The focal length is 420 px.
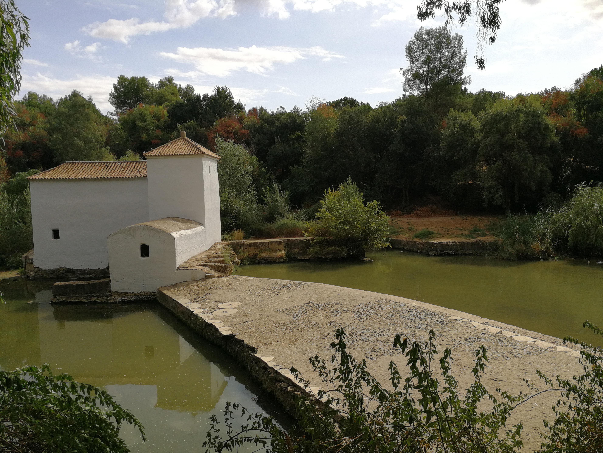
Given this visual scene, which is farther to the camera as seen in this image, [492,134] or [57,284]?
[492,134]

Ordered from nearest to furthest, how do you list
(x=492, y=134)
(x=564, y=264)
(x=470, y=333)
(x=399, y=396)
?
(x=399, y=396) < (x=470, y=333) < (x=564, y=264) < (x=492, y=134)

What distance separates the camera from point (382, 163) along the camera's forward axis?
26.6 m

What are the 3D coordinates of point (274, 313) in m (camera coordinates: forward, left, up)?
(8.77, 0.56, -1.81)

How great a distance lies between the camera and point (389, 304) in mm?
8906

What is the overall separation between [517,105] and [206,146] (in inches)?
870

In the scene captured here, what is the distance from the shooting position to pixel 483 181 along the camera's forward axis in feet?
68.9

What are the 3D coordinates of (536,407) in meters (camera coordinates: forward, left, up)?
(4.67, -2.62, -2.01)

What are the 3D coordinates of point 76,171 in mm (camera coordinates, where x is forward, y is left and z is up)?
(15453, 8299, 2029)

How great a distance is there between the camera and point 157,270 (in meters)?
11.7

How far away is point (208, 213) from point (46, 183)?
19.3 ft

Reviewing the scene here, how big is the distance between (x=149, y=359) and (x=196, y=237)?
6.31 m

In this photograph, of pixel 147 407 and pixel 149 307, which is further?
pixel 149 307

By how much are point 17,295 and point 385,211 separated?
20.0 meters

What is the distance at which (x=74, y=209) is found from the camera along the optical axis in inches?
593

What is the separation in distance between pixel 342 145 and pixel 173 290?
58.4ft

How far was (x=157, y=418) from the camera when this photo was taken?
557 cm

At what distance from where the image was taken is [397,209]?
26.9 meters

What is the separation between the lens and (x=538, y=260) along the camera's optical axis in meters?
15.9

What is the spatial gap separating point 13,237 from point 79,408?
1816 cm

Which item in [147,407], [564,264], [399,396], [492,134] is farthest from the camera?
[492,134]

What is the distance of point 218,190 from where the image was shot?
16.7 meters

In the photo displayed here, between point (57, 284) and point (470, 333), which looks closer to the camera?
point (470, 333)
